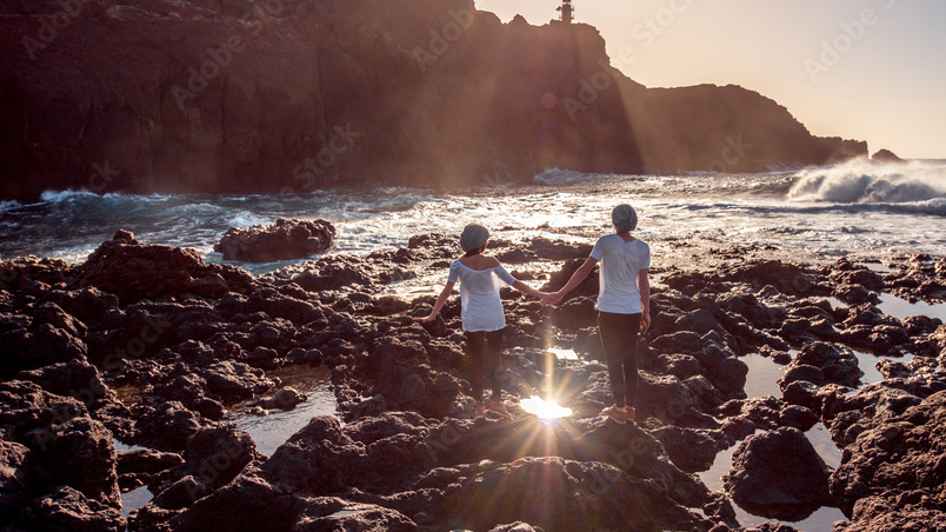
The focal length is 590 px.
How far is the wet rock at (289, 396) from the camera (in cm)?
530.9
